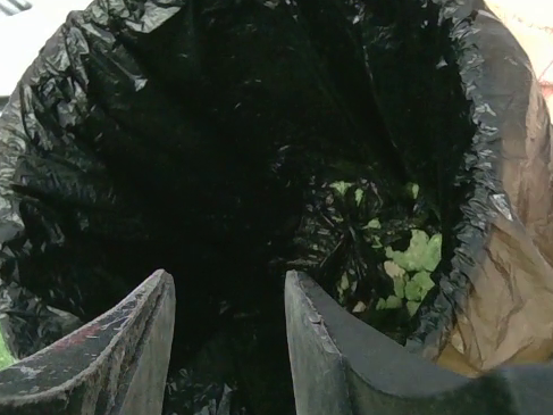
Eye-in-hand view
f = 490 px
Operator: how about the point at x=424, y=42, is it farther than 0.081 metres from the camera
Robot: Yep.
Operator: Identify the one closer to the camera: the point at x=105, y=135 or the point at x=447, y=354.
Robot: The point at x=447, y=354.
Operator: Now find how far the point at x=105, y=135 is from the point at x=447, y=354. Give it in metres.
Robot: About 0.219 metres.
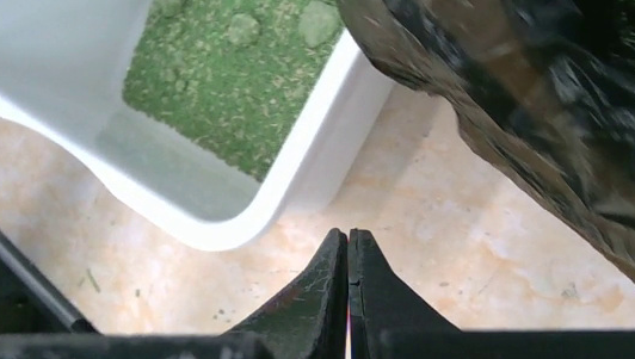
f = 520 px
Operator: how about the point at x=12, y=143, is it farther than 0.9 metres from the camera
Robot: Nope.
Operator: Identify the one closer to the camera: the point at x=113, y=228 or the point at x=450, y=183.
Robot: The point at x=450, y=183.
Operator: Now find how far the point at x=450, y=183 is from the point at x=256, y=141. Give it in metres.
Robot: About 0.170 metres.
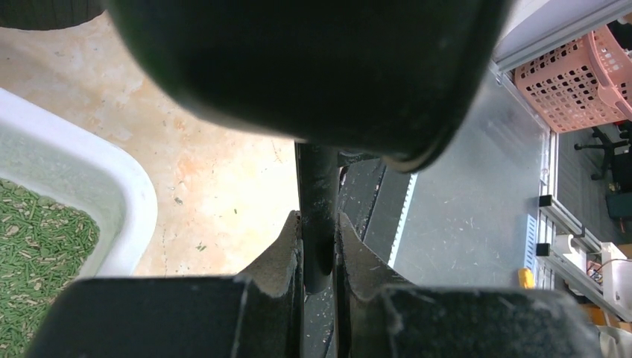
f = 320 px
Operator: how about the point at x=539, y=137, is it farther than 0.6 metres from the camera
Robot: Yep.
Operator: Identify the one closer to the camera: the point at x=49, y=227 or the point at x=570, y=162.
Robot: The point at x=49, y=227.
Operator: Now find how far the point at x=235, y=225 is from the point at x=183, y=223. Give it in metres.
Robot: About 0.054 metres.
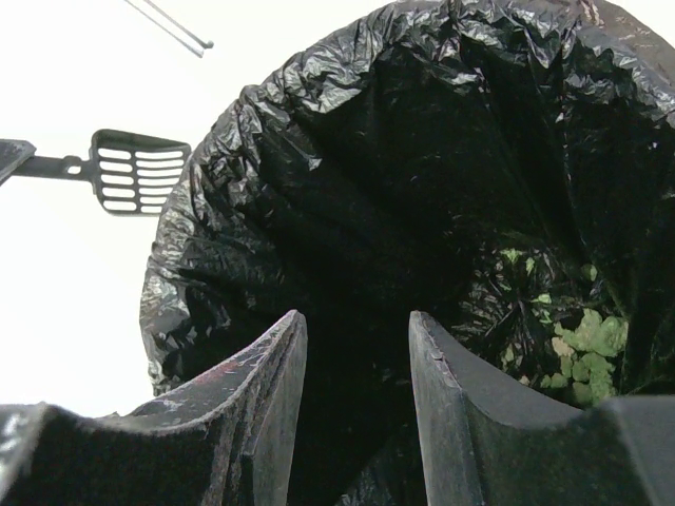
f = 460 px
Operator: how about the point at x=636, y=279, is it farther than 0.1 metres from the camera
Robot: Yep.
Operator: Identify the one closer to the camera: the point at x=280, y=351 or the point at x=444, y=234.
Robot: The point at x=280, y=351.
Operator: Now find how far the point at x=444, y=234 is from the point at x=587, y=402. Give it in metres.
Robot: About 0.169 metres.
